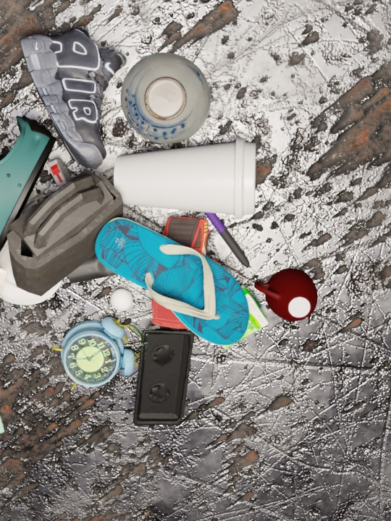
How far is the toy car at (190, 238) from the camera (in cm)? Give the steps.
Opposite edges: (188, 216), (171, 329)
Real size across the line of sight ≈ 19.1 cm
Size in the image = √((188 - 171)² + (329 - 216)²) = 114 px
Focal length ≈ 660 px
Depth = focal length × real size / size in the image = 660 × 19.1 / 114 = 110.6 cm
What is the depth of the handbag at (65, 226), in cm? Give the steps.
Opposite edges: (12, 271), (120, 194)
Real size across the line of sight ≈ 20.7 cm
Size in the image = √((120 - 12)² + (271 - 194)²) = 133 px
Depth = focal length × real size / size in the image = 660 × 20.7 / 133 = 102.7 cm
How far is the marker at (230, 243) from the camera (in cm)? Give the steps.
Opposite edges: (209, 213), (249, 266)
Real size across the line of sight ≈ 11.5 cm
Size in the image = √((249 - 209)² + (266 - 213)²) = 66 px
Depth = focal length × real size / size in the image = 660 × 11.5 / 66 = 115.0 cm
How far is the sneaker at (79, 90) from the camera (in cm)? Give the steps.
Opposite edges: (33, 34), (98, 167)
Real size across the line of sight ≈ 23.3 cm
Size in the image = √((98 - 33)² + (167 - 34)²) = 148 px
Depth = focal length × real size / size in the image = 660 × 23.3 / 148 = 103.9 cm
